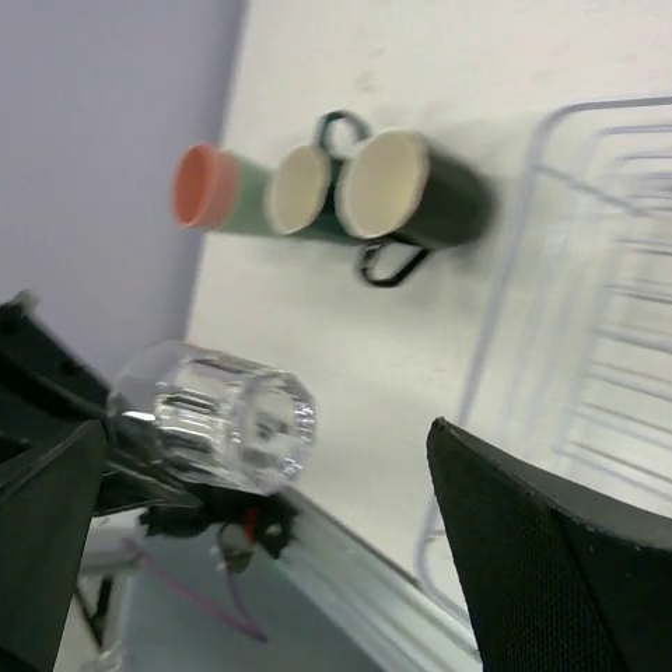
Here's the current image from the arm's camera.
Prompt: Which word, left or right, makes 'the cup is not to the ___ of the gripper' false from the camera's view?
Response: Left.

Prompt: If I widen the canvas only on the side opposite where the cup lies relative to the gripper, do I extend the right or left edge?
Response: Right.

